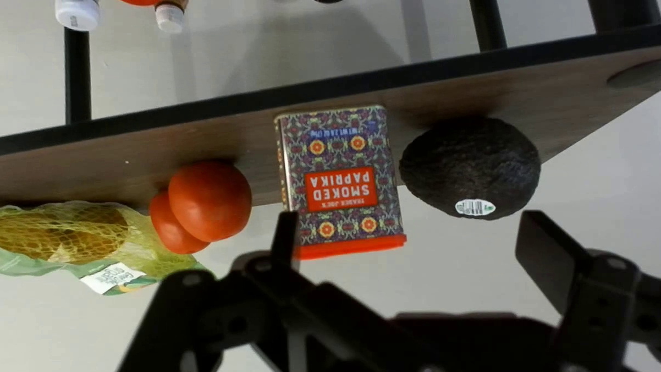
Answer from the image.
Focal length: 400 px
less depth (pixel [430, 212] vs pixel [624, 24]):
Pixel [624, 24].
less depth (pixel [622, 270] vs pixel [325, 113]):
Pixel [622, 270].
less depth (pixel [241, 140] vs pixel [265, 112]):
Pixel [265, 112].
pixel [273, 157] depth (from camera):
31.6 centimetres.
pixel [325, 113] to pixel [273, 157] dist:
10.2 centimetres.
